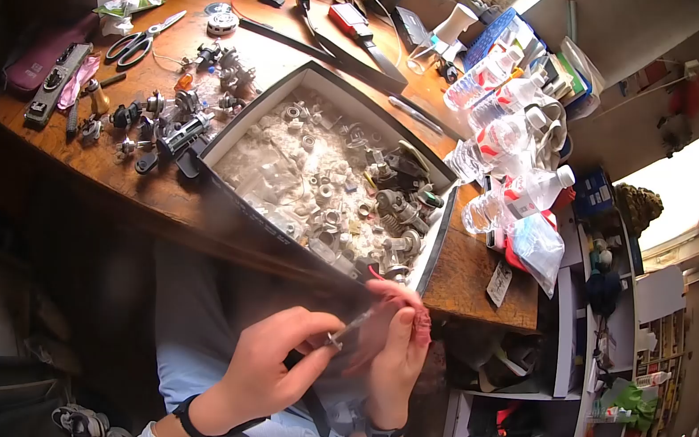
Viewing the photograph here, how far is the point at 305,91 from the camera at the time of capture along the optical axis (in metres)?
0.405

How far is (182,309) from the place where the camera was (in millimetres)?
432

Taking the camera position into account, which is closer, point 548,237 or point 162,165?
point 162,165

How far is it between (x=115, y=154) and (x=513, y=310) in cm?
76.7

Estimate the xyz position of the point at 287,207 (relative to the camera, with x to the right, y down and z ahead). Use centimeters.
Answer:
(-7.9, -1.4, 34.3)

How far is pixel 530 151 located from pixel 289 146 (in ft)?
2.030

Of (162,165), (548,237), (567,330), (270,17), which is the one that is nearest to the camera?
(162,165)

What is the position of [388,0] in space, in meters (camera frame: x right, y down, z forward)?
(0.106, -0.597, 0.569)

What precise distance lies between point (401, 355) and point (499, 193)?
376mm

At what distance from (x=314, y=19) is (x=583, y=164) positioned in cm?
117.2

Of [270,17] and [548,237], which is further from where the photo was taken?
[548,237]

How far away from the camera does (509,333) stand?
1.136 meters

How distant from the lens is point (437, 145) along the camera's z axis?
0.531 meters

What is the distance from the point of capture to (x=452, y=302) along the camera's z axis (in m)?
0.419

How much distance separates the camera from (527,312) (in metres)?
0.523

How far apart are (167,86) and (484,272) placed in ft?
2.112

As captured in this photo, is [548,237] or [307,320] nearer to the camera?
[307,320]

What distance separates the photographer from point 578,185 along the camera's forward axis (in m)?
0.900

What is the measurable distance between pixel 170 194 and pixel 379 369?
305mm

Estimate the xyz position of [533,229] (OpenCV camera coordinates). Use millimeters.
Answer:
(386, 23, 483)

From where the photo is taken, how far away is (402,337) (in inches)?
8.74

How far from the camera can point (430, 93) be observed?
58.8cm

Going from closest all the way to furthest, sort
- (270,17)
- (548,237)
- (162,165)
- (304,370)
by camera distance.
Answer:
(304,370) < (162,165) < (270,17) < (548,237)
